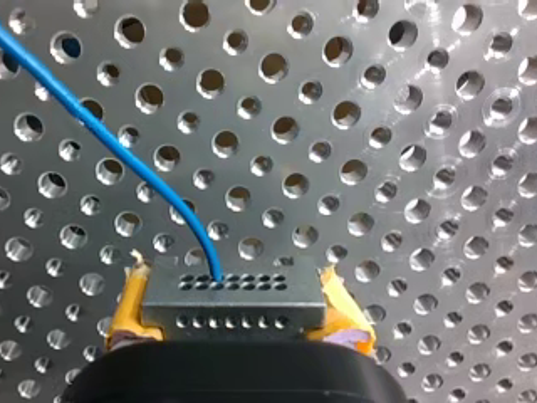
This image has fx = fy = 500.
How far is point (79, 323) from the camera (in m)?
0.19
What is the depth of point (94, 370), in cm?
8.2
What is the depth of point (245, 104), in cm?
16.9
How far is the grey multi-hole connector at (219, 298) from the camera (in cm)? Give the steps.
Actual size ≈ 4.0 cm
Edge pixels: (145, 298), (323, 298)
Size in the image = 323 − 145 = 178 px
Distance from the camera = focal length × actual size ÷ size in the image = 500 × 4.0 ÷ 178 = 11.2 cm
